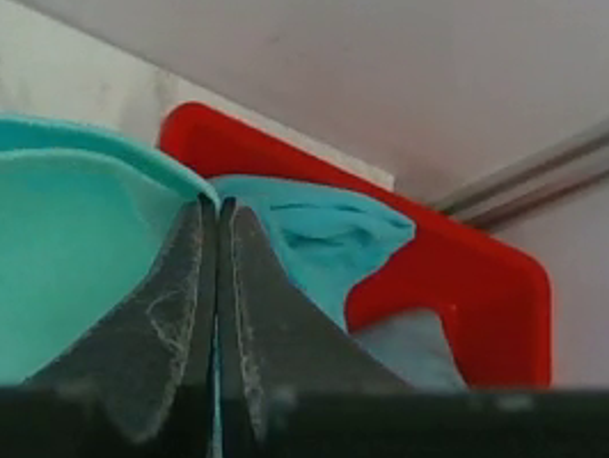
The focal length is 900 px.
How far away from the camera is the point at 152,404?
7.4 cm

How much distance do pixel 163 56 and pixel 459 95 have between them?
0.196m

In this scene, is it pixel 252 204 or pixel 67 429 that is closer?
pixel 67 429

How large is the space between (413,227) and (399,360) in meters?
0.085

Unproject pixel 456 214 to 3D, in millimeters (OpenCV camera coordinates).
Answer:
(115, -13, 698)

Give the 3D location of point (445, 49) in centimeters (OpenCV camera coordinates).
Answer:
(8.5, -10.9, 54.3)

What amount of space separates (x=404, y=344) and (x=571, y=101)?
7.40 inches

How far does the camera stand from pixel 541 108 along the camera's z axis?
1.928 feet

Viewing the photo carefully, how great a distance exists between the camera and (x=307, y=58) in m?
0.569

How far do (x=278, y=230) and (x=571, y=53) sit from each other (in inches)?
7.95

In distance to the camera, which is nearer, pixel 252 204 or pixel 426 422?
pixel 426 422

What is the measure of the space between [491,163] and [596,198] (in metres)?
0.077

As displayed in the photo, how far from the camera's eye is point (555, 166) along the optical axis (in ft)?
2.053

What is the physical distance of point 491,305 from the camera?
637 mm

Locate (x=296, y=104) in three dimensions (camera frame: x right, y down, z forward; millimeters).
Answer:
(-6, -87, 618)

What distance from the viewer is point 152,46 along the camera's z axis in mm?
578

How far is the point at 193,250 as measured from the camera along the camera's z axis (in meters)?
0.121

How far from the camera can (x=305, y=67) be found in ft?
1.894

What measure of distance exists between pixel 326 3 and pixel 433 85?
0.101 metres

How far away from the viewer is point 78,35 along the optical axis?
0.567 m
